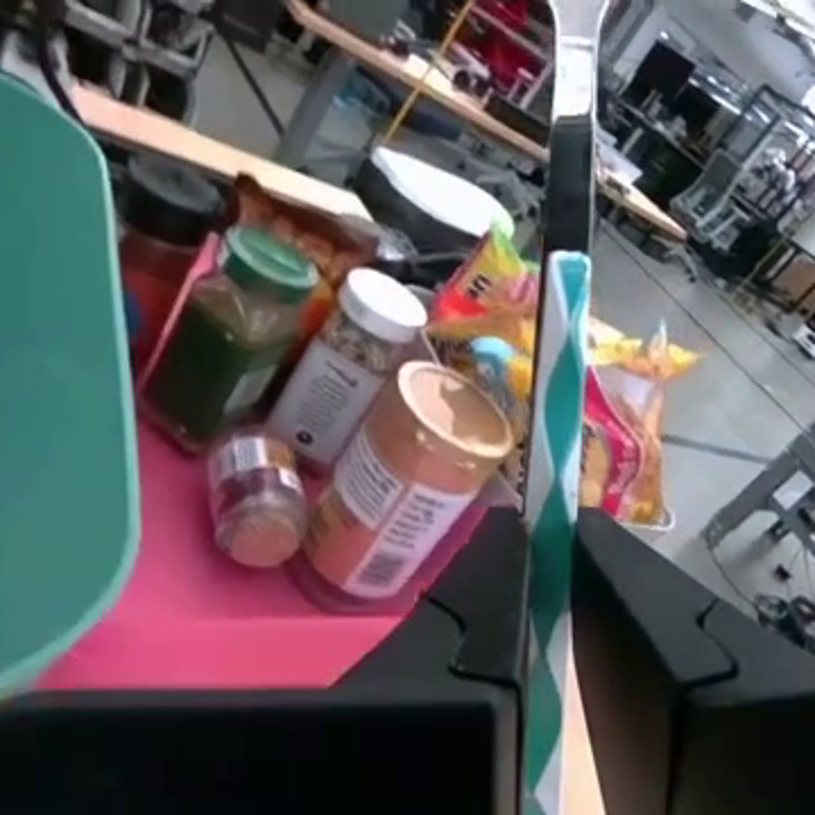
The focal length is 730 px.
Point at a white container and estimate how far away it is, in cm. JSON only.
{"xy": [356, 354], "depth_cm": 36.9}
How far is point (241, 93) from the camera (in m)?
3.155
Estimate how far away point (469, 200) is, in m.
1.974
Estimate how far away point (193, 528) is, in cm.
33.3
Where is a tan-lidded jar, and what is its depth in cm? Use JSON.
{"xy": [431, 444], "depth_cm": 29.6}
